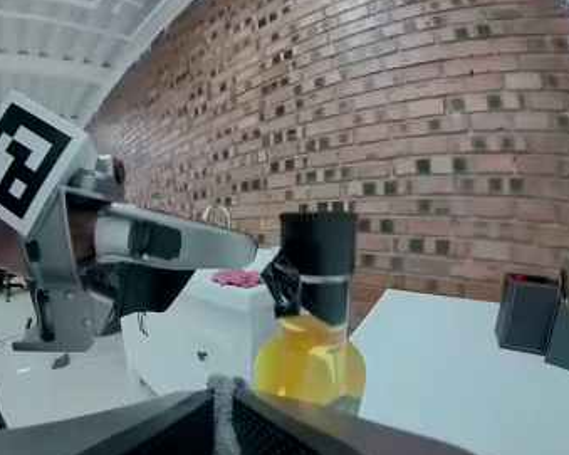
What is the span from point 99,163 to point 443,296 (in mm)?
860

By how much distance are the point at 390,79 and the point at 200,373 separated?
1.103m

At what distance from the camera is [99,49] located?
1927 millimetres

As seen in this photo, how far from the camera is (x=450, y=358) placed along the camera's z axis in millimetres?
336

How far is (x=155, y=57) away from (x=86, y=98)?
6.654 feet

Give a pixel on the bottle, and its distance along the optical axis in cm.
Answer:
(313, 338), 10.7 cm

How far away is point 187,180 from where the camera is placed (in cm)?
138.4

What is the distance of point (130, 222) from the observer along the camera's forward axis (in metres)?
0.122

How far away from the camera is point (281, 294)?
0.107 meters

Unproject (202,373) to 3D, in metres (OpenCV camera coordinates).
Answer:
(-0.240, 0.447, 0.666)

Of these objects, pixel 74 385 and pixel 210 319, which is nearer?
pixel 210 319

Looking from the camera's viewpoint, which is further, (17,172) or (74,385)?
(74,385)

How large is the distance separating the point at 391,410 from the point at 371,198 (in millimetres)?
687

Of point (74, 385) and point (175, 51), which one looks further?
point (175, 51)

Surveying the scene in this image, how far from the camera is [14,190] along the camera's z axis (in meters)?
0.081

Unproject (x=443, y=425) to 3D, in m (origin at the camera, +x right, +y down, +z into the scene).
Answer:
(0.176, 0.191, 0.202)

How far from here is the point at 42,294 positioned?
102mm

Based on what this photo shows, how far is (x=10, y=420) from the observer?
584mm
